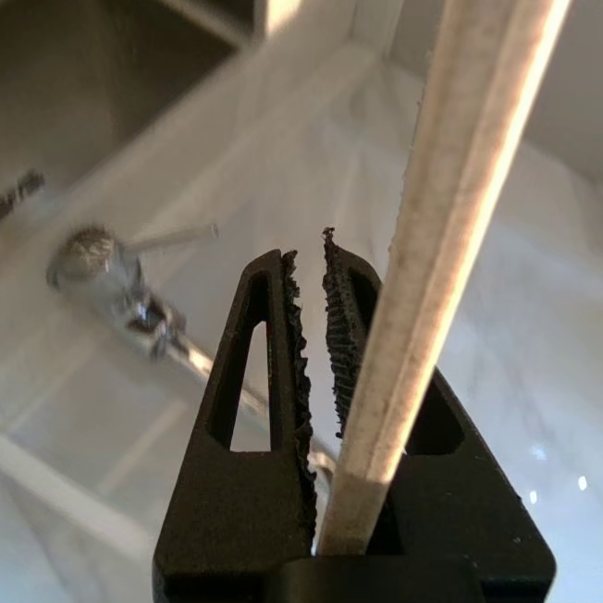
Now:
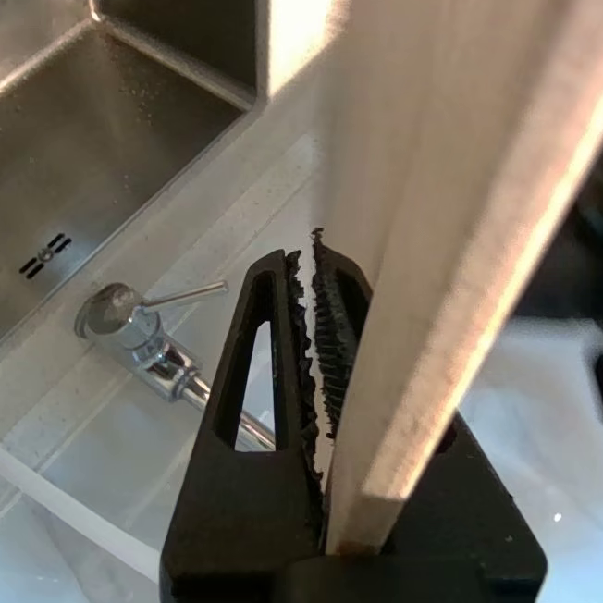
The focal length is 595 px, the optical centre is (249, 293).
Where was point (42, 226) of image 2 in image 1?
[11, 163]
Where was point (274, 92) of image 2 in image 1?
[272, 26]
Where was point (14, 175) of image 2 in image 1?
out of view
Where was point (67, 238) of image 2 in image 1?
[39, 177]
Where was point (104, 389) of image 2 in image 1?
[78, 347]
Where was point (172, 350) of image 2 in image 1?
[153, 302]
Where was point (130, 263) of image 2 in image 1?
[110, 205]
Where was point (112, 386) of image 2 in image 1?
[87, 343]
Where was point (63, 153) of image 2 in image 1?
[37, 86]
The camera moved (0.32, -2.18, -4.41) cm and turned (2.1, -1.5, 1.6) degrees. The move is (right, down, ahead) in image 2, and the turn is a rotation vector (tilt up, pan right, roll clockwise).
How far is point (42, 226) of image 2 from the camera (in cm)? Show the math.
Match in image 1: (11, 163)
Lens distortion: small
With the camera's turn undone = (11, 163) rotated by (-2.1, 1.5, -1.6) degrees = (27, 193)
Disparity in y = 193 - 226 = -33 px
Pixels from centre = 193 - 293 = -100 px
Depth = (focal length * move down - pixels from centre * move ahead) / disparity = (595 * (-2.18) - (-100) * (-4.41)) / (-33) = (-1297.1 - 441) / (-33) = -1738.1 / (-33) = 52.7 cm
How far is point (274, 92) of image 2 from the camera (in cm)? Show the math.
Match in image 1: (272, 26)
Lens distortion: small
With the camera's turn undone = (272, 26) rotated by (-2.1, 1.5, -1.6) degrees = (280, 51)
Disparity in y = 51 - 92 = -41 px
Pixels from centre = 51 - 293 = -242 px
Depth = (focal length * move down - pixels from centre * move ahead) / disparity = (595 * (-2.18) - (-242) * (-4.41)) / (-41) = (-1297.1 - 1067.22) / (-41) = -2364.32 / (-41) = 57.7 cm
